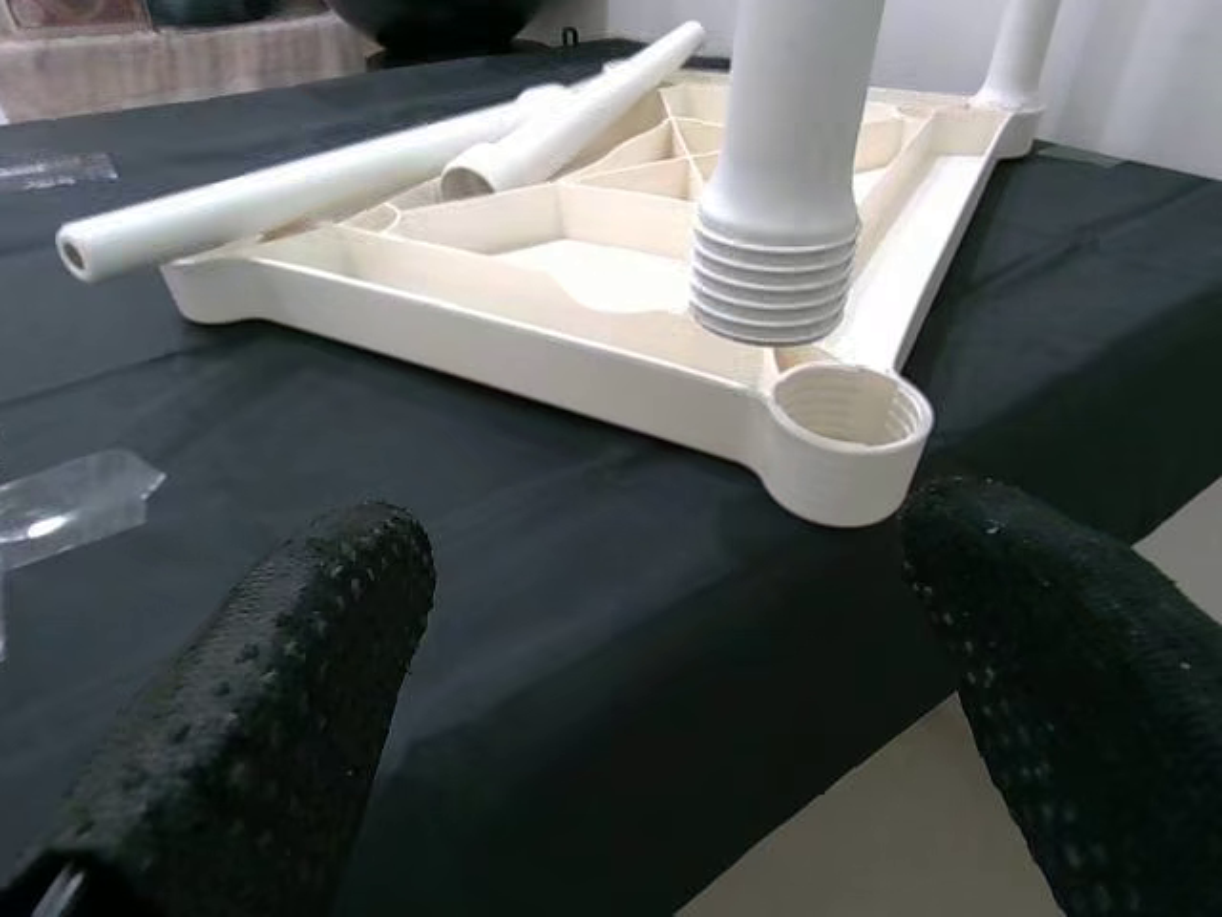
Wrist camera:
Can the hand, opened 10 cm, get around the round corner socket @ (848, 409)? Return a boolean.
true
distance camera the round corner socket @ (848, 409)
approximately 248 mm
